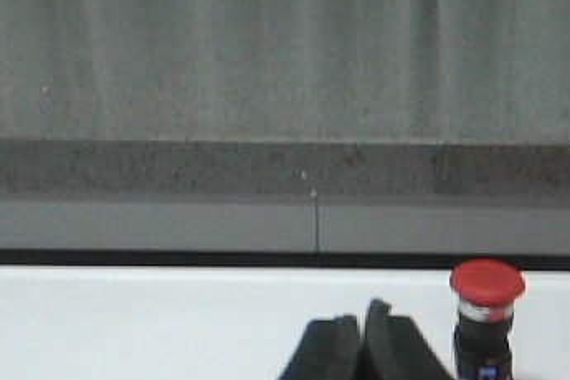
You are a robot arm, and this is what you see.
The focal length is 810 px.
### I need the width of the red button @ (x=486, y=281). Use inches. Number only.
1.5

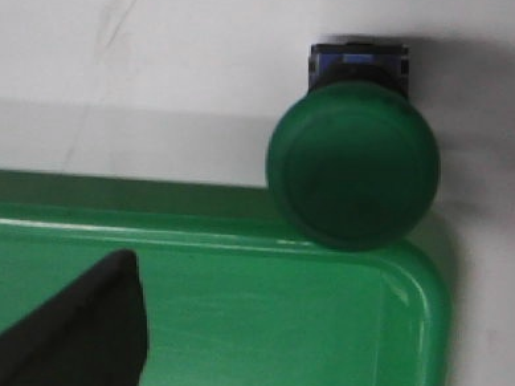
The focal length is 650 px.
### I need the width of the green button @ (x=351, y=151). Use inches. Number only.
1.5

